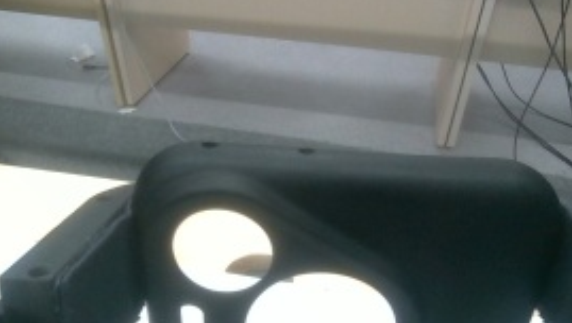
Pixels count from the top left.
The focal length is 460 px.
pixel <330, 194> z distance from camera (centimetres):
8.0
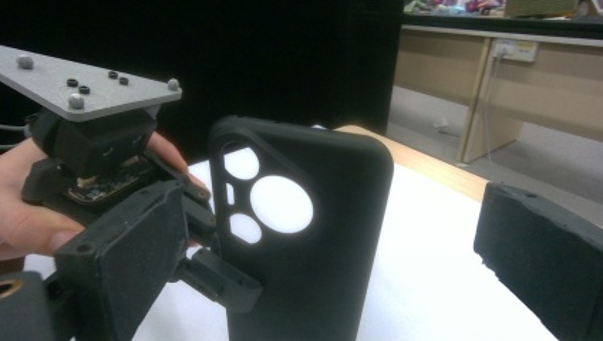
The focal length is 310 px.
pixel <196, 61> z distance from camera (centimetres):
107.3
